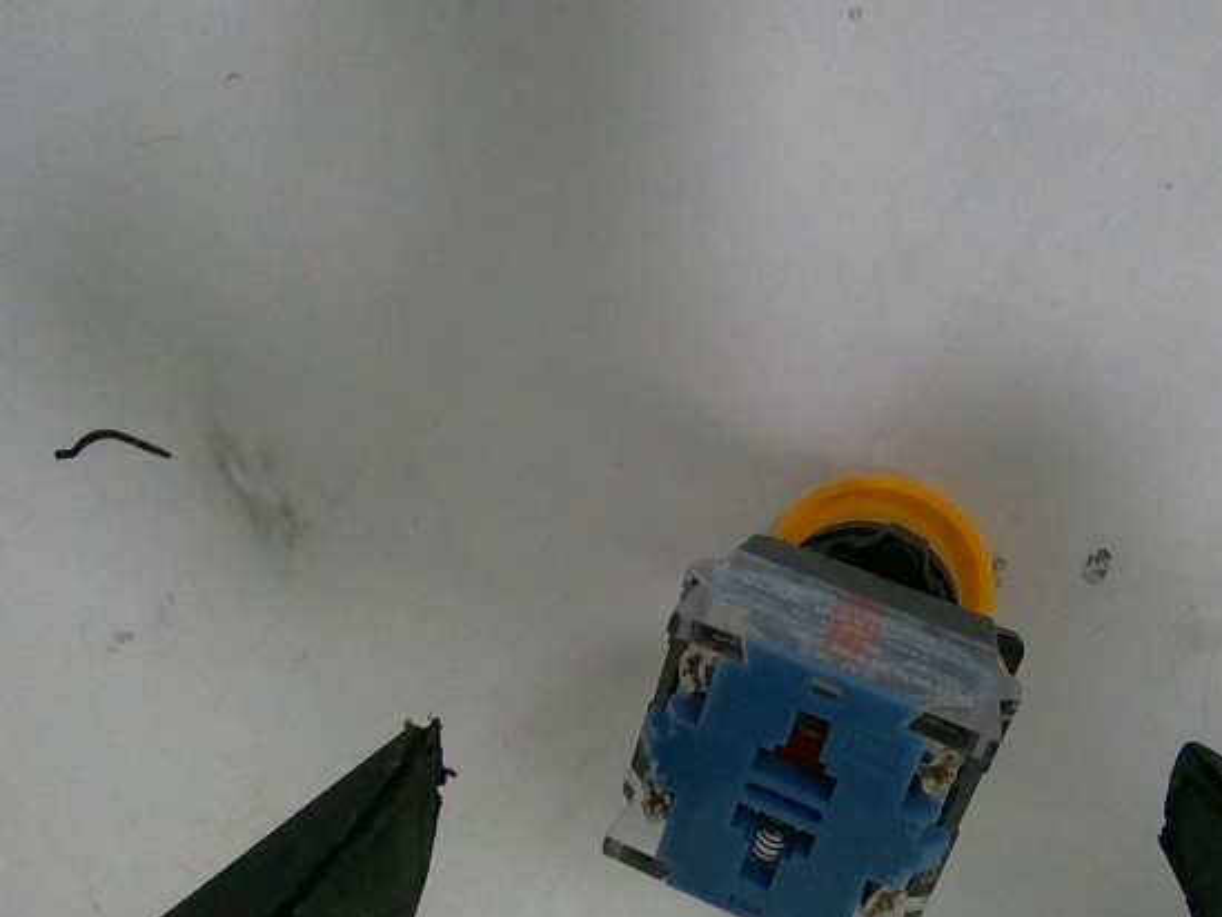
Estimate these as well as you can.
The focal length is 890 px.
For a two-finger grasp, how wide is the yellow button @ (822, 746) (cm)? Maybe 3.5 centimetres.
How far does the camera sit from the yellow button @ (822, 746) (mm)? Somewhere near 88 millimetres.
